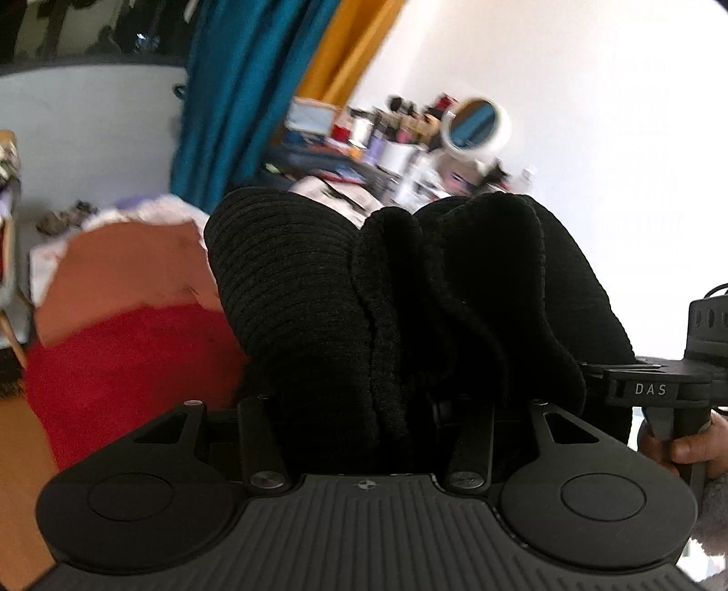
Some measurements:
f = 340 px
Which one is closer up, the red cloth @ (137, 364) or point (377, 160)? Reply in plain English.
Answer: The red cloth @ (137, 364) and point (377, 160) differ in depth, and the closer of them is the red cloth @ (137, 364).
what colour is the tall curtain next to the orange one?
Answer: it's a teal blue.
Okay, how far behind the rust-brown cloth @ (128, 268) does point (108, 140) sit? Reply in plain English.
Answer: The difference in camera distance, point (108, 140) minus the rust-brown cloth @ (128, 268), is 36.1 inches.
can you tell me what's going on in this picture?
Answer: a gripper is holding a bunched-up piece of black fabric in a room with a bed, curtains and a cluttered table with a round mirror, while a hand holds another device at the right.
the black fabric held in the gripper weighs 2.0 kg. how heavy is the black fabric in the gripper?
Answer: 2.0 kg
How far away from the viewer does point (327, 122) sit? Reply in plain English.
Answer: Looking through the camera, point (327, 122) is about 37.0 inches away.
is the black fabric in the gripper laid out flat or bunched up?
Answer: bunched up
